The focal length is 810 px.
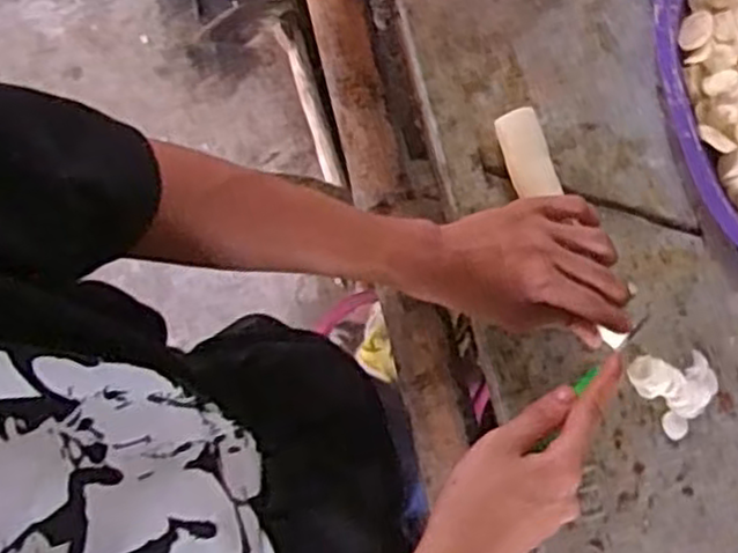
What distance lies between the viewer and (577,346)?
1.903ft

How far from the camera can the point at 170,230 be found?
0.470 metres

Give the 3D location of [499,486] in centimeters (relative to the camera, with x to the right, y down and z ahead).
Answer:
(7.6, 11.8, 47.5)

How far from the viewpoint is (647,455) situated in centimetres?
56.4

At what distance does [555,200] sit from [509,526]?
210mm

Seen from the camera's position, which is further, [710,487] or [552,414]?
[710,487]

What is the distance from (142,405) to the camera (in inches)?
15.38

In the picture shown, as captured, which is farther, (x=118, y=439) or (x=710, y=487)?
(x=710, y=487)

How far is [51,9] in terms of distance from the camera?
1.696 metres

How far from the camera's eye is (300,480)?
54.2cm

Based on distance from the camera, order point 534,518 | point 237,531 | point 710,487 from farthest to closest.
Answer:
point 710,487, point 534,518, point 237,531

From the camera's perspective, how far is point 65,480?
33.1cm

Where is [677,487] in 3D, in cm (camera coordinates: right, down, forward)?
(21.4, 14.6, 55.9)

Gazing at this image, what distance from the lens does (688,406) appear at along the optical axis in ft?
1.825

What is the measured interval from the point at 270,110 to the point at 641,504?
120.1 centimetres

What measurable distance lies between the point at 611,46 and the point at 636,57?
0.074 feet

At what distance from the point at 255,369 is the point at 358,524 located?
124mm

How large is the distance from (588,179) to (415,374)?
7.62 inches

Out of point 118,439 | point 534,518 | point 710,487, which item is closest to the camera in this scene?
point 118,439

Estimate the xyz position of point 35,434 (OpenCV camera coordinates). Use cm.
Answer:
(-11.6, 5.4, 32.3)

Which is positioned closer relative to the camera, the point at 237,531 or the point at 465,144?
the point at 237,531

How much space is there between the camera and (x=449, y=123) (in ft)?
1.998

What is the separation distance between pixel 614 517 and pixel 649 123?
0.944 feet
